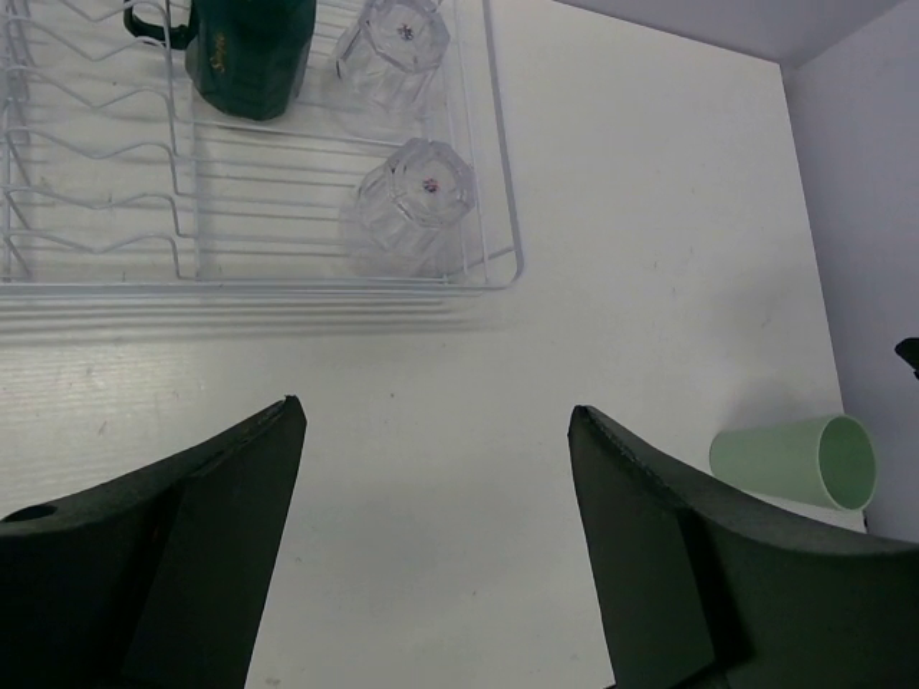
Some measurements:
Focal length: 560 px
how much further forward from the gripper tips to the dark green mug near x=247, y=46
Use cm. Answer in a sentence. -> The approach-axis offset between the TCP and the dark green mug near x=247, y=46 is 28.9 cm.
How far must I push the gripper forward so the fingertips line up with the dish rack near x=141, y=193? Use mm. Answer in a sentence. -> To be level with the dish rack near x=141, y=193, the gripper must still advance 262 mm.
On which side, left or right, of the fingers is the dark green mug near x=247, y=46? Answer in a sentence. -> In the photo, the dark green mug near x=247, y=46 is found to the left of the gripper.
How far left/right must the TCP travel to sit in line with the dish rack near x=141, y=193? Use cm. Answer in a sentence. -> The left/right displacement of the dish rack near x=141, y=193 relative to the tool tip is 22.9 cm to the left.
